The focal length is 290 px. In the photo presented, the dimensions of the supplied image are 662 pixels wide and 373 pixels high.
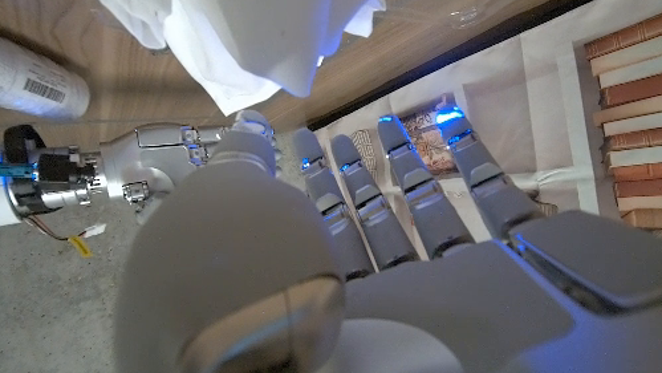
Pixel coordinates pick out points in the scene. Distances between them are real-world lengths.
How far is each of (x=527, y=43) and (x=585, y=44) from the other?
63mm

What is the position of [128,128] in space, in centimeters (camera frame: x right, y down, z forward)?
(-37.6, -9.9, 54.4)

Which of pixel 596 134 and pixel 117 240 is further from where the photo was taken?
pixel 117 240

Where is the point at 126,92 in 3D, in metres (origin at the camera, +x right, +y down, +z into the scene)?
(-0.274, -0.116, 0.394)

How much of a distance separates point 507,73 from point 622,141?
15.7cm

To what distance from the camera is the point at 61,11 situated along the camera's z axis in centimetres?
22.3

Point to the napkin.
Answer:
(252, 4)

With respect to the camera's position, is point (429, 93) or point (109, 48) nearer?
point (109, 48)

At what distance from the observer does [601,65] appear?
354mm

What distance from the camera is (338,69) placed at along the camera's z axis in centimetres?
47.5

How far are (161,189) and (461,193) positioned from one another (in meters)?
0.471

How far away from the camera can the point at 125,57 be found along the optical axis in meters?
0.308

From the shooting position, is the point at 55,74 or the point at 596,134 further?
the point at 596,134

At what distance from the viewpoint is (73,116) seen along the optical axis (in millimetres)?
295

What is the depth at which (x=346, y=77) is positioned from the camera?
1.724 feet

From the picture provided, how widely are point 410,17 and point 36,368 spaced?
34.20 inches

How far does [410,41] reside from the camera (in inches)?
16.87

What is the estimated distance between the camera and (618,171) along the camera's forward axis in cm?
35.8
